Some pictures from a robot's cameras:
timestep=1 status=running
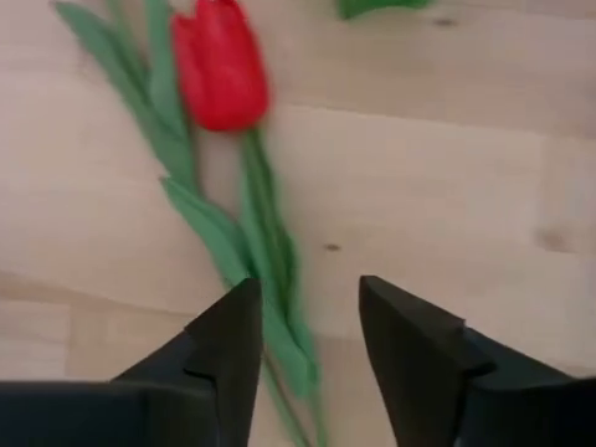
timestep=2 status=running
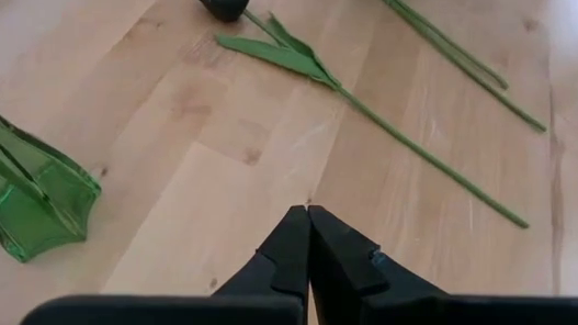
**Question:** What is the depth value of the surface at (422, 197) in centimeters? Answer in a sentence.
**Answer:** The range from the camera to the surface at (422, 197) is 27.9 cm.

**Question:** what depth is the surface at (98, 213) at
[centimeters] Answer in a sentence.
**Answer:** Looking through the camera, the surface at (98, 213) is about 21.4 cm away.

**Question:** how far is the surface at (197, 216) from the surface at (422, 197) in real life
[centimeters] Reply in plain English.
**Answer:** Straight-line distance, the surface at (422, 197) to the surface at (197, 216): 17.0 cm.

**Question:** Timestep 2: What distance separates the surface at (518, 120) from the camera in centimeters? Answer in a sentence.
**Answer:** The surface at (518, 120) is at a depth of 34.7 cm.

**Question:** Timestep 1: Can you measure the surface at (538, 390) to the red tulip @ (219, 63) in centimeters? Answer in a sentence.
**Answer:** The surface at (538, 390) and the red tulip @ (219, 63) are 12.5 cm apart.

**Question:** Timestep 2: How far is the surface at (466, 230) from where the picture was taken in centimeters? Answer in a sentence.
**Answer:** The estimated depth of the surface at (466, 230) from the camera is 27.4 cm.

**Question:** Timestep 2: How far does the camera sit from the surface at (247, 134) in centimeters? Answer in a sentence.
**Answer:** The distance between the camera and the surface at (247, 134) comes out to 26.6 cm.

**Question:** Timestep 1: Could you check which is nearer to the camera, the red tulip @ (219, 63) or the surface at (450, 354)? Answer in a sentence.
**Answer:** Comparing the red tulip @ (219, 63) with the surface at (450, 354), the nearer to the camera is the surface at (450, 354).

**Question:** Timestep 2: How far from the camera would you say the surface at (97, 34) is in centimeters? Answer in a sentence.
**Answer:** The surface at (97, 34) lies at roughly 27.5 cm from the camera.

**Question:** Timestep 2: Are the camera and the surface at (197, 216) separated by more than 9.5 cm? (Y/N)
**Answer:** Y

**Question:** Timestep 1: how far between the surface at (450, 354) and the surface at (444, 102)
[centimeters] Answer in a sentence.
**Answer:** The distance from the surface at (450, 354) to the surface at (444, 102) is 12.7 cm.

